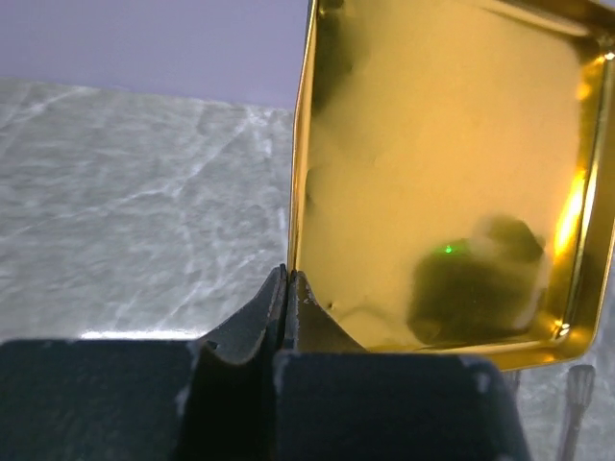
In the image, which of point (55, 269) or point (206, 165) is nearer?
point (55, 269)

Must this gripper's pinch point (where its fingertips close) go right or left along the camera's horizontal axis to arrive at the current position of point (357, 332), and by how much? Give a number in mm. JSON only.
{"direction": "right", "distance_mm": 29}

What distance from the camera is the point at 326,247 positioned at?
0.501 ft

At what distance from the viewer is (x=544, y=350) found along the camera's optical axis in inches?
7.50

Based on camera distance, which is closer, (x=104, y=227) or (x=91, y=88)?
(x=104, y=227)

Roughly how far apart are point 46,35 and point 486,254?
1.752ft

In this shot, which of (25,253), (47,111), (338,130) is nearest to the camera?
(338,130)

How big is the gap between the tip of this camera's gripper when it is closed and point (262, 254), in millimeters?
347

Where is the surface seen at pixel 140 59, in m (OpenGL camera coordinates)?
(-0.213, 0.224, -0.480)

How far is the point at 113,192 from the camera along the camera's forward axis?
18.83 inches

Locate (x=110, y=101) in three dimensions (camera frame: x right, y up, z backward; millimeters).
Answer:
(-274, 184, -521)

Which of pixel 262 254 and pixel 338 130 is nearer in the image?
pixel 338 130

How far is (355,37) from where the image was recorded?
14.8cm

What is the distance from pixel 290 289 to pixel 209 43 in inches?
17.27

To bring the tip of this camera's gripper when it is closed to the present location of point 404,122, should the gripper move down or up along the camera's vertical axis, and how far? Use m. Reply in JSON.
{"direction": "up", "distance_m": 0.064}

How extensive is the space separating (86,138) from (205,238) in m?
0.209

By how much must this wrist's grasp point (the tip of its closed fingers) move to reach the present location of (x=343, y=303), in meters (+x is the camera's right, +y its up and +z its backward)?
(0.022, -0.012, -0.009)

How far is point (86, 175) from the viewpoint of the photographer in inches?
18.82

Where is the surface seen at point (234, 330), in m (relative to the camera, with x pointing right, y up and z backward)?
(-0.016, -0.022, -0.085)

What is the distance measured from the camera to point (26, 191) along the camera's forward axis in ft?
1.494

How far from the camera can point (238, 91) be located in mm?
543

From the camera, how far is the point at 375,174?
0.156m

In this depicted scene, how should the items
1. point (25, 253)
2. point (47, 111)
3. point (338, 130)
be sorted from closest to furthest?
point (338, 130) < point (25, 253) < point (47, 111)

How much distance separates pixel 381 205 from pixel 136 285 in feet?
1.239

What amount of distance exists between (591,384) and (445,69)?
0.583 m

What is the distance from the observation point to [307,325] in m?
0.089
